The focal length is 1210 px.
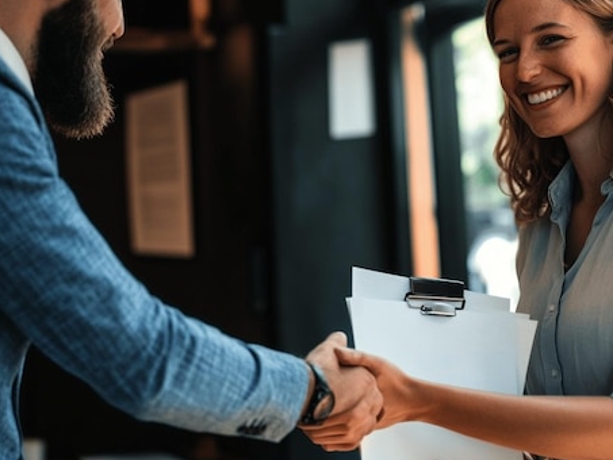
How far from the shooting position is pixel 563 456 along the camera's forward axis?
5.68ft

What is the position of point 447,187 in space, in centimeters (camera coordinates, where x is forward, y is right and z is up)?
(379, 44, 13)

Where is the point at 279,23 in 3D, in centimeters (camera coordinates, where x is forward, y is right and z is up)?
(384, -9, 66)

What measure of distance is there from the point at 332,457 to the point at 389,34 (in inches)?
53.7

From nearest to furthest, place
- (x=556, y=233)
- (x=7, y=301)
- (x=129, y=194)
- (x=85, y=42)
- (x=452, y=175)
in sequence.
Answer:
(x=7, y=301) < (x=85, y=42) < (x=556, y=233) < (x=452, y=175) < (x=129, y=194)

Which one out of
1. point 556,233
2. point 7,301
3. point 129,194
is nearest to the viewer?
point 7,301

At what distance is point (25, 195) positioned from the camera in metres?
1.43

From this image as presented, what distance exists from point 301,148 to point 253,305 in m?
0.54

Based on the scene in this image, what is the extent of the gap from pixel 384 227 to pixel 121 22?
220cm

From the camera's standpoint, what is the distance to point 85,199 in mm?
4678

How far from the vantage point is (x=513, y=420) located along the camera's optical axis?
1.75 meters

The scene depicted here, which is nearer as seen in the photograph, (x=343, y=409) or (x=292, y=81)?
(x=343, y=409)

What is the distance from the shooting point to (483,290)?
11.6 ft

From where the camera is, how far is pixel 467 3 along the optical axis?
3.58m

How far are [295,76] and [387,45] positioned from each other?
317 mm

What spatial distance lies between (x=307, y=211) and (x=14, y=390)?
2.28m

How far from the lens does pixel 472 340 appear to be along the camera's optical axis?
6.16 feet

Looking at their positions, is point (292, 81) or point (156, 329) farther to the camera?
point (292, 81)

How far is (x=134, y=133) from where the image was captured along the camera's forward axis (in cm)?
465

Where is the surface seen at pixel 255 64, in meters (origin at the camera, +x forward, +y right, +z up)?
(3.92, -0.17, 0.54)

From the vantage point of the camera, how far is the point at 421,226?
3853 mm

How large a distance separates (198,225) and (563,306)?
2562mm

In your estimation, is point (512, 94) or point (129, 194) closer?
point (512, 94)
